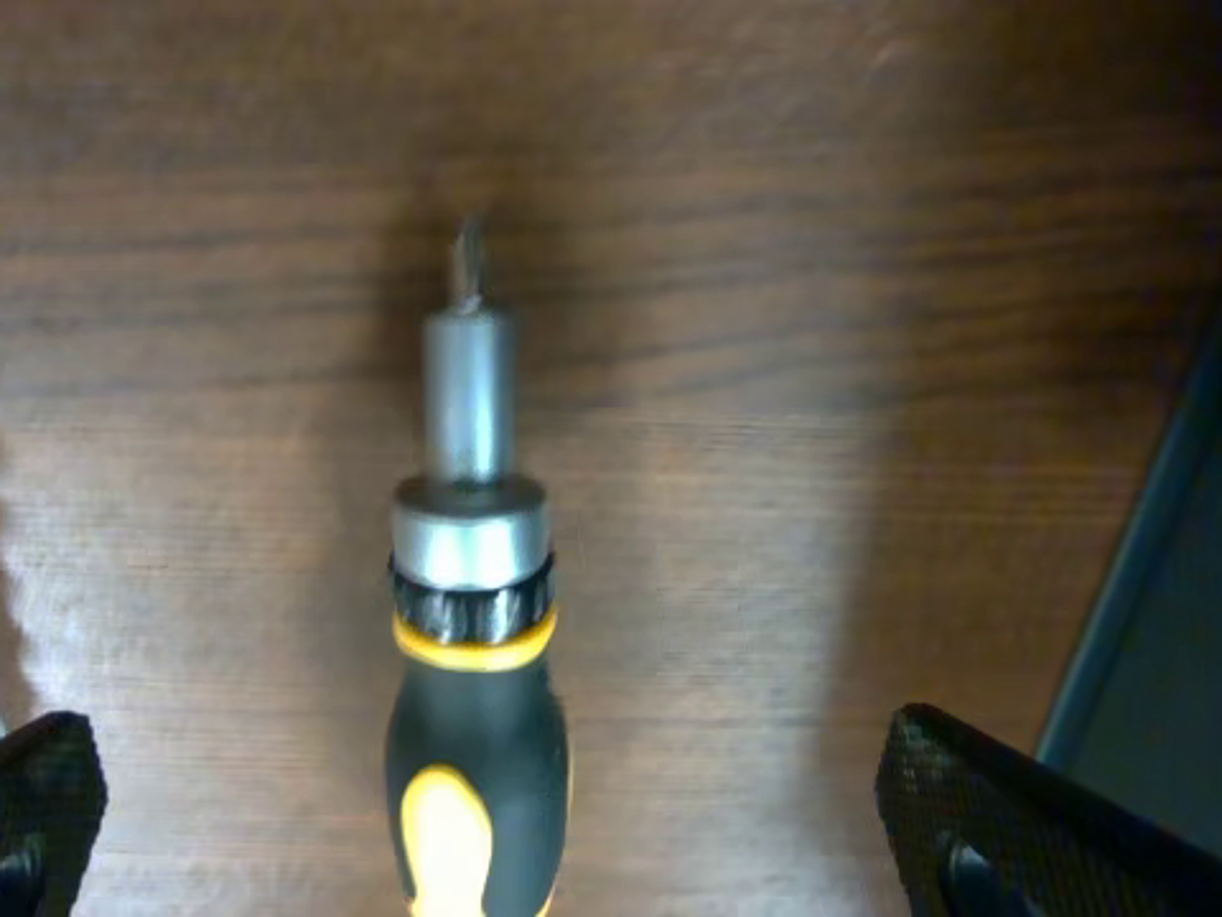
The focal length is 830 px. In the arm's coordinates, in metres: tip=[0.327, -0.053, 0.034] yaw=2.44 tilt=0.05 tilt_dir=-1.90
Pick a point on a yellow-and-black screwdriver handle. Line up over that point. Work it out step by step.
Yellow-and-black screwdriver handle: at (479, 767)
Spot straight below the gripper: (493, 646)
Offset right in the image ≈ -0.002 m
Offset up in the image ≈ -0.020 m
Image right, in the arm's axes = (cos(yaw), sin(yaw)) = (cos(2.44), sin(2.44)) = (-0.764, 0.645)
Image up, in the arm's axes = (-sin(yaw), cos(yaw)) = (-0.645, -0.764)
Move = offset right × image right + offset up × image up = -0.002 × (-0.764, 0.645) + (-0.020) × (-0.645, -0.764) = (0.014, 0.014) m
New position = tip + move = (0.327, -0.053) + (0.014, 0.014) = (0.341, -0.039) m
Distance to move = √(0.014² + 0.014²) = 0.01980 m
Already lined up (within 0.02 m)? 0.01980 < 0.02, so yes
